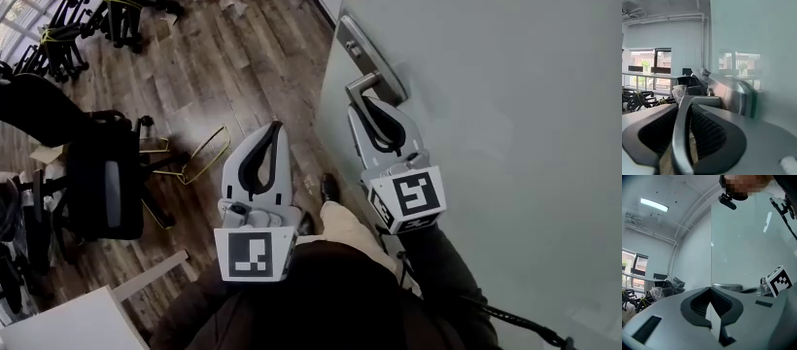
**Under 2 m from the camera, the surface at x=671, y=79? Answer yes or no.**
no

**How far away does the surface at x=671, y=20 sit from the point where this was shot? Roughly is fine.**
2.6 m

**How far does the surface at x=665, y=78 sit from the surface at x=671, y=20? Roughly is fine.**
2.2 m

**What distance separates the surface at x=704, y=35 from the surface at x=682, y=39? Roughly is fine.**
0.8 m

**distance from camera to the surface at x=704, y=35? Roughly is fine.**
2.9 m

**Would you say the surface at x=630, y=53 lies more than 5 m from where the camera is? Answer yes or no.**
no

